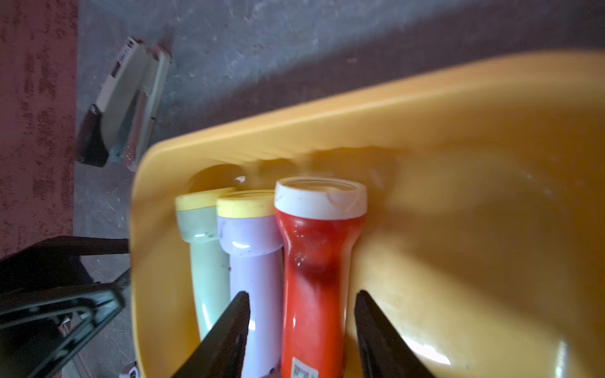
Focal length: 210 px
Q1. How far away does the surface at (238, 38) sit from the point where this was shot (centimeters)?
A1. 18.5cm

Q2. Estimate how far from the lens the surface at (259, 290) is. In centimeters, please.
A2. 12.5cm

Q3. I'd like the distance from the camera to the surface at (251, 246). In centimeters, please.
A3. 12.1cm

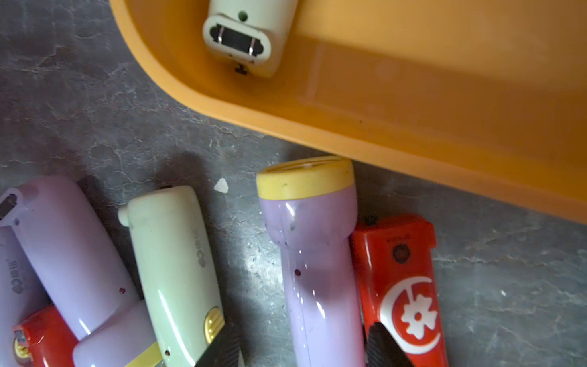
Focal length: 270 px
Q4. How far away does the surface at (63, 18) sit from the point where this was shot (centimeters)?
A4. 17.0cm

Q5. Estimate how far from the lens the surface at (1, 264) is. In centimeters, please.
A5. 16.9cm

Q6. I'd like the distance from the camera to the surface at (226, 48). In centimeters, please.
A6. 11.2cm

